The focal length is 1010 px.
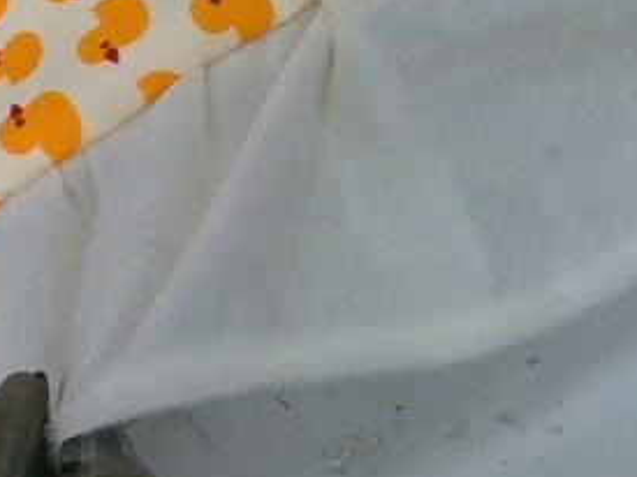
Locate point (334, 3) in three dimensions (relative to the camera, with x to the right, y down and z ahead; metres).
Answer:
(0.002, -0.054, 0.240)

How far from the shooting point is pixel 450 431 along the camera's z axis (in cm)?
34.3

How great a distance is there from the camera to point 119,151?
0.23 metres

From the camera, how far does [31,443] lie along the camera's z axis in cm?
10.7

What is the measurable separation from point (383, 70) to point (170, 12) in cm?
5.2

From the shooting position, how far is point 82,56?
23.4 cm

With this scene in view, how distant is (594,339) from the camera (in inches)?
13.75

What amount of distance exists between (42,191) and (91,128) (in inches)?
0.75

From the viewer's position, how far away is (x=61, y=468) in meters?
0.10

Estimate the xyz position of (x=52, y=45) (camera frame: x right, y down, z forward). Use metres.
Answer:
(-0.063, -0.046, 0.234)

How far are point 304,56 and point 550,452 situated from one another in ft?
0.56

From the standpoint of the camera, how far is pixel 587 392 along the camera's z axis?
0.35m

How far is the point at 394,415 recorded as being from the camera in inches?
13.52

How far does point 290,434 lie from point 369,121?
0.13m

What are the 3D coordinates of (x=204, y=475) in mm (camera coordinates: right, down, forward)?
(-39, 81, 338)

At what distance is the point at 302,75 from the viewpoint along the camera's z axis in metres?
0.24
